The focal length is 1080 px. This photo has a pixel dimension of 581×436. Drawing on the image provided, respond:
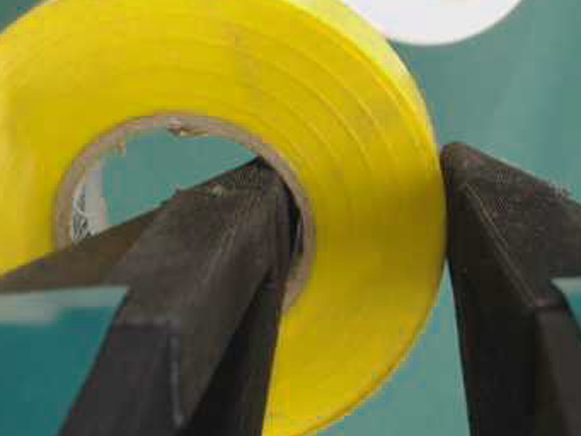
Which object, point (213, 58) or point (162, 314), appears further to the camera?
point (213, 58)

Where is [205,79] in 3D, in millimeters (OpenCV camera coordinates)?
(-10, -17, 134)

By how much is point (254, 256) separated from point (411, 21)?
0.564 feet

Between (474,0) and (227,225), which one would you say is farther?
(474,0)

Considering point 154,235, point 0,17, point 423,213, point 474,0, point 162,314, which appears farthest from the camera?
point 0,17

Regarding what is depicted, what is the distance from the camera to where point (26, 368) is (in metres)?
0.08

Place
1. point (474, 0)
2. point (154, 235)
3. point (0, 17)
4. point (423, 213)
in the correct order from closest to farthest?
1. point (154, 235)
2. point (423, 213)
3. point (474, 0)
4. point (0, 17)

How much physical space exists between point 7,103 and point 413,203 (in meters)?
0.05

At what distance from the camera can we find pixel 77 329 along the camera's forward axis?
88 mm

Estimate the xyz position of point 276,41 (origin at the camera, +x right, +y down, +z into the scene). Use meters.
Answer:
(-0.002, -0.021, 0.131)

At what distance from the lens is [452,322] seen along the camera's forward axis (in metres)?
0.35

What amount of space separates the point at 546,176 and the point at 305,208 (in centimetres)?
21.3

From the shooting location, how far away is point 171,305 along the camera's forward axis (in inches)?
3.77

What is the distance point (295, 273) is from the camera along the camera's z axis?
0.14m

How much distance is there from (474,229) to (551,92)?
0.714 feet

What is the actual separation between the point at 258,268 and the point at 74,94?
0.102ft

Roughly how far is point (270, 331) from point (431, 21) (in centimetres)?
16.9

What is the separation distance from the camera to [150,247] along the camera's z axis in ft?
0.37

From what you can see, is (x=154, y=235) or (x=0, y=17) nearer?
(x=154, y=235)

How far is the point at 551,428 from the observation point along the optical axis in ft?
0.28

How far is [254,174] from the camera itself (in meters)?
0.15

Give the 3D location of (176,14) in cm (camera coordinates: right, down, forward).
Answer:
(-1.4, -2.4, 12.9)

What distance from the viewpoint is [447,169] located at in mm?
152
